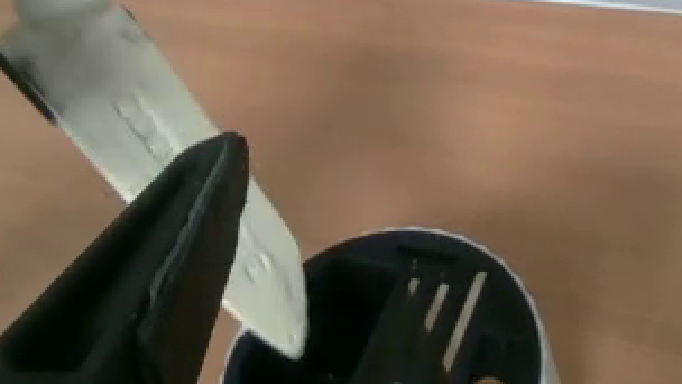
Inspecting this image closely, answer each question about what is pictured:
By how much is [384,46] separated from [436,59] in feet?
0.232

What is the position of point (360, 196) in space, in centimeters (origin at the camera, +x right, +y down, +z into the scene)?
(2.0, 0.4, 68.7)

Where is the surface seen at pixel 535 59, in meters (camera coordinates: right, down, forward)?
(0.200, -0.136, 0.730)

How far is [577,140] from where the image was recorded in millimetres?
645

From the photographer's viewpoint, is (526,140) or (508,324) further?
(526,140)

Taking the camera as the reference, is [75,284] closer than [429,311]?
Yes

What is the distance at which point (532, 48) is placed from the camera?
74.3cm

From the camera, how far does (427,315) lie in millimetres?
335

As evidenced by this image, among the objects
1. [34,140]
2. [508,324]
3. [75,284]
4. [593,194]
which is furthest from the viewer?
[34,140]

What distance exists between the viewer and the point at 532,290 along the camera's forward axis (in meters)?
0.560

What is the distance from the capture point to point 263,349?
35.2 centimetres

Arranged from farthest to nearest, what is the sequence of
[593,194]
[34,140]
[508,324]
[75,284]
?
[34,140]
[593,194]
[508,324]
[75,284]

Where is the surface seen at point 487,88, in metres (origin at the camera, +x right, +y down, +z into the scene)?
(0.150, -0.104, 0.726)

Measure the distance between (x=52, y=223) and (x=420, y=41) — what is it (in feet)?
1.399

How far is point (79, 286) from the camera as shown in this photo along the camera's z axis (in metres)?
0.094

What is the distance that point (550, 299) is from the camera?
0.546m

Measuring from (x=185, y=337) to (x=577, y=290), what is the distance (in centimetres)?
49.3

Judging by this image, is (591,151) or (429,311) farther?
(591,151)

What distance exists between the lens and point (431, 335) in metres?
0.328

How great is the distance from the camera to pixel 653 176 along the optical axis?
58.7cm

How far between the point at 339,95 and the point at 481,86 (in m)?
0.154

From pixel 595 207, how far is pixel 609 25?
0.234 metres

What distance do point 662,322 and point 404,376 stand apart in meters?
0.277
